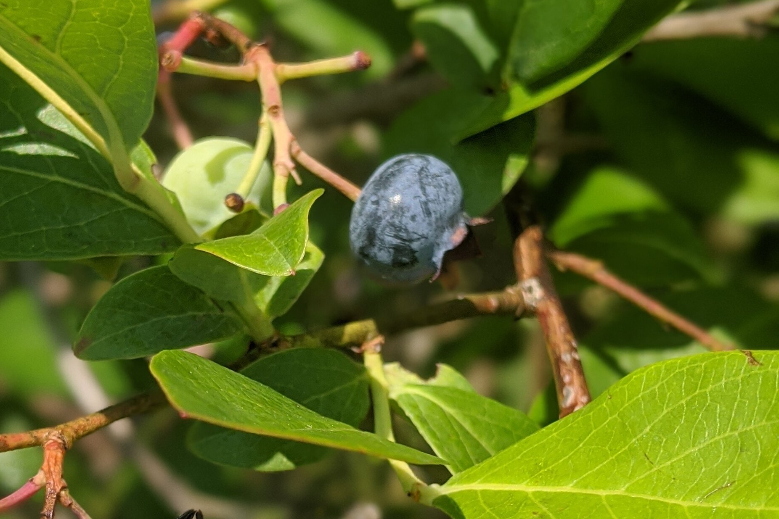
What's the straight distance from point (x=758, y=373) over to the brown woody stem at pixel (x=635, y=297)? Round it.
0.05 m
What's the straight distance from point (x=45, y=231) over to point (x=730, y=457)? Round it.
0.07 m
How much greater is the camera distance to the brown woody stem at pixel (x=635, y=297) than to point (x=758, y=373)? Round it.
0.04 m
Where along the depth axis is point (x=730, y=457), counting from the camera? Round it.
0.17 m
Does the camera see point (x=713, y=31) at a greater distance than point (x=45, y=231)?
Yes
